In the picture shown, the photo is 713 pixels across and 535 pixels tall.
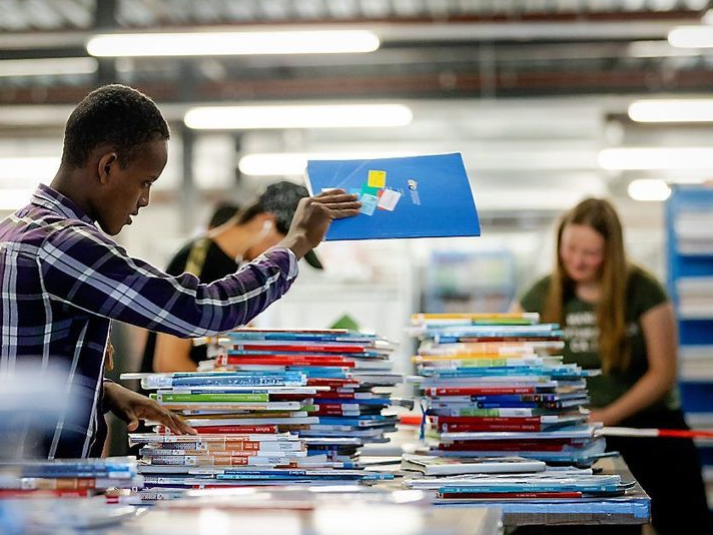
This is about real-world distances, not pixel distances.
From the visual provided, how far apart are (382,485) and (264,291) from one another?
0.57m

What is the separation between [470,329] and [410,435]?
2.99ft

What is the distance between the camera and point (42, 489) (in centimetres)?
183

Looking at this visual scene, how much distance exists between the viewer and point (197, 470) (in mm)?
2688

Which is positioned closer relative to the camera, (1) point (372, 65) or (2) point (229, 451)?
(2) point (229, 451)

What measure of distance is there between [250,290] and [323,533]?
110 centimetres

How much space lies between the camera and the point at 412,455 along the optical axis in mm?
3046

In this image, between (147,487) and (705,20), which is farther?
(705,20)

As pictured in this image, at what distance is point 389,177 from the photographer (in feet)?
9.55

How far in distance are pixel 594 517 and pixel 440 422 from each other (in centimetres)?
64

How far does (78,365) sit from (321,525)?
109 centimetres

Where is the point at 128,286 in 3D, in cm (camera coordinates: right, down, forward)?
(-46, 4, 226)

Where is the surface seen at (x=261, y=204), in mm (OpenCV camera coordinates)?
(-369, -244, 4384)

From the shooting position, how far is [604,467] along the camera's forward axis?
317 centimetres

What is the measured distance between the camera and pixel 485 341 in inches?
127

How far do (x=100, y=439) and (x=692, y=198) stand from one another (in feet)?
17.6

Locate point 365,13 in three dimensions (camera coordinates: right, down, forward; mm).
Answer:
(87, -2633, 11723)

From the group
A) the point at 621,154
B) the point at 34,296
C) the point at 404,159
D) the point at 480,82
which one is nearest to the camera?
the point at 34,296

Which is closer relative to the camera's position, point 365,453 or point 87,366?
point 87,366

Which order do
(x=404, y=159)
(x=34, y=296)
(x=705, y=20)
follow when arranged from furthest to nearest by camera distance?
(x=705, y=20) > (x=404, y=159) > (x=34, y=296)

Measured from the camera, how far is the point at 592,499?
256 cm

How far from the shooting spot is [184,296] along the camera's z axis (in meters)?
2.33

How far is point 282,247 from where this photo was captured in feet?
8.47
